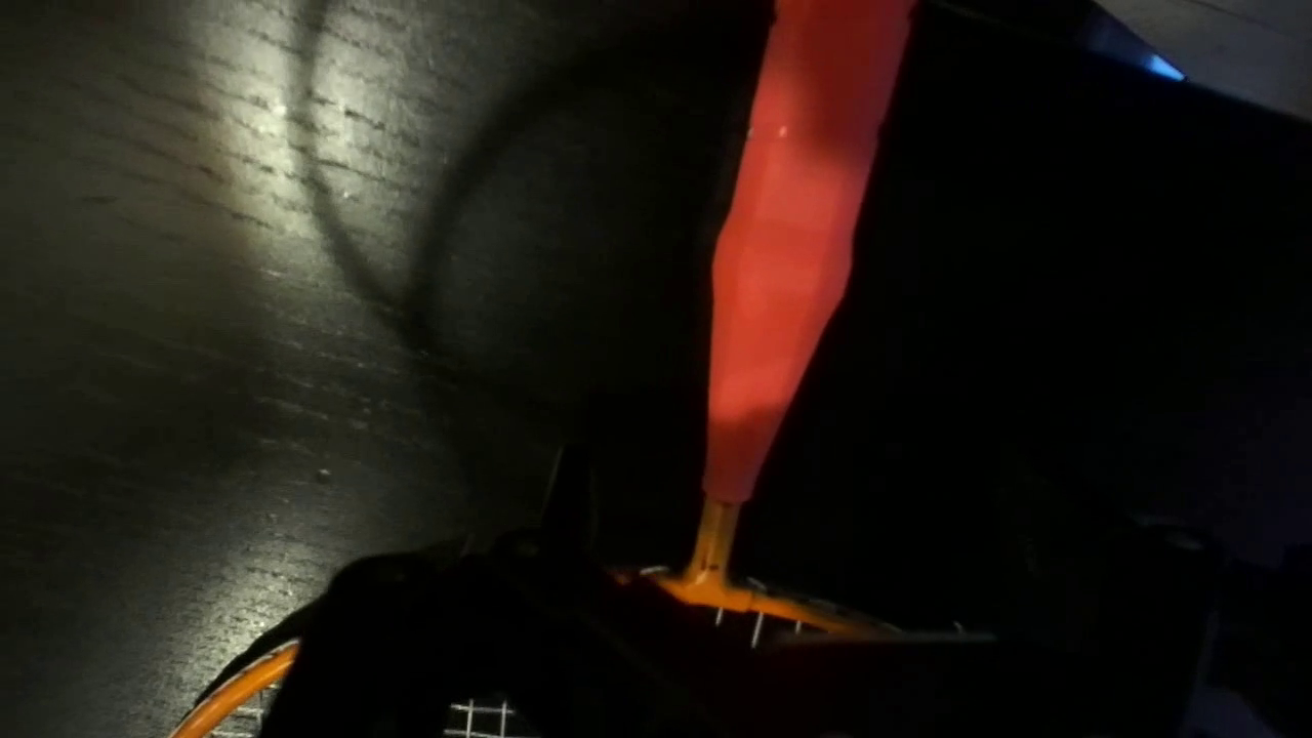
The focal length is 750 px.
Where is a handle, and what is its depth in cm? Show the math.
Position in the image: (780, 265)
Edges: (721, 228), (852, 259)
Size in pixels = sqrt((852 - 721)^2 + (259 - 228)^2) = 135 px
True size: about 2.7 cm
Depth = focal length * true size / size in pixels = 750 * 2.7 / 135 = 15.0 cm
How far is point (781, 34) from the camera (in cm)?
13.4
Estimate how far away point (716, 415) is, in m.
0.16
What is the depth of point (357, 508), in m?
0.19
